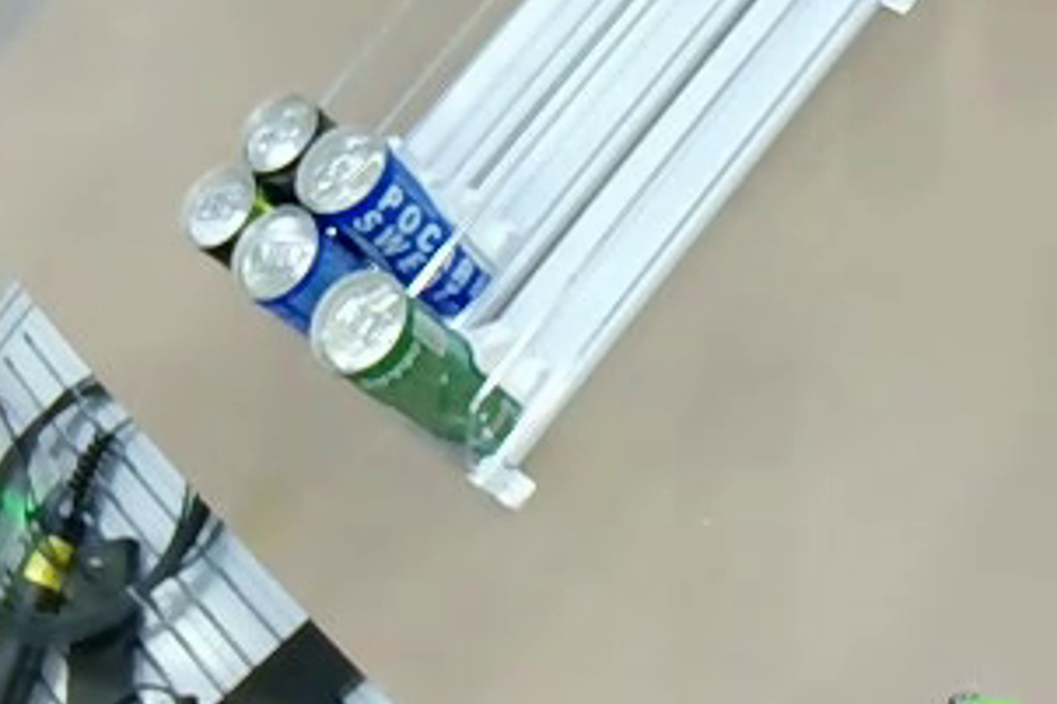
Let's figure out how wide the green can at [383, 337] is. 4.7 centimeters
